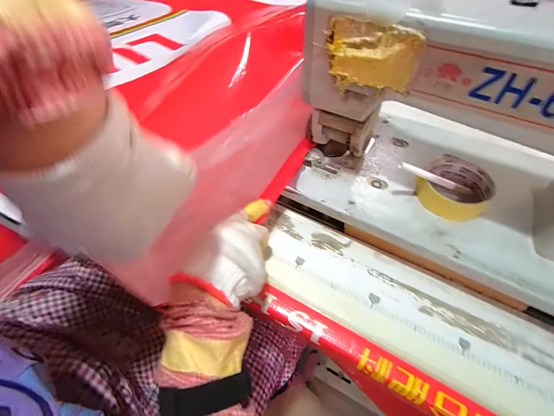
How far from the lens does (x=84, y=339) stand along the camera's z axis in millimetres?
401

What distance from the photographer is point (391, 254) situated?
0.38m

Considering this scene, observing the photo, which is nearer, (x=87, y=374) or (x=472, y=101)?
(x=472, y=101)

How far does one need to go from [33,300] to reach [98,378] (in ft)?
0.63

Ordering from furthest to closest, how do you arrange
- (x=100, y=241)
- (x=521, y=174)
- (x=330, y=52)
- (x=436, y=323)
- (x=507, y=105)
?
1. (x=521, y=174)
2. (x=436, y=323)
3. (x=330, y=52)
4. (x=507, y=105)
5. (x=100, y=241)

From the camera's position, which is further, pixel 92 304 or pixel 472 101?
pixel 92 304

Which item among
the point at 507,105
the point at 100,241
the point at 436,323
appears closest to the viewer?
the point at 100,241

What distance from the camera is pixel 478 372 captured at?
293 mm

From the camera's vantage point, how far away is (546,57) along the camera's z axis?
0.694 ft

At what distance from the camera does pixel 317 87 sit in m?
0.33

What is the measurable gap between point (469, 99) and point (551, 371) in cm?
29.1

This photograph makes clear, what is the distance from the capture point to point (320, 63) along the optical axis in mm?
308

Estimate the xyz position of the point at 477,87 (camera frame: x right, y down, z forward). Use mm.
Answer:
(173, -103, 246)

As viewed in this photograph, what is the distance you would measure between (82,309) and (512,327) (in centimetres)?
55.1

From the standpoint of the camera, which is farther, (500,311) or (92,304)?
(92,304)

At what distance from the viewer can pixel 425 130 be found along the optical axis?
45.1 centimetres

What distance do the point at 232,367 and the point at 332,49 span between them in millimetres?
307

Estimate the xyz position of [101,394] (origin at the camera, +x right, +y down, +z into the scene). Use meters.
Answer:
(-0.173, 0.183, 0.280)

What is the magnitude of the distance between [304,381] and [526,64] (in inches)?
37.40

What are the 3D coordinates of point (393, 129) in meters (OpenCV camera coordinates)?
(0.188, -0.127, 0.460)

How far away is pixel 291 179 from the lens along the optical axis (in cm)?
39.7

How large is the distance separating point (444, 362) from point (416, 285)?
0.283 ft

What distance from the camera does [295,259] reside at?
37.8cm
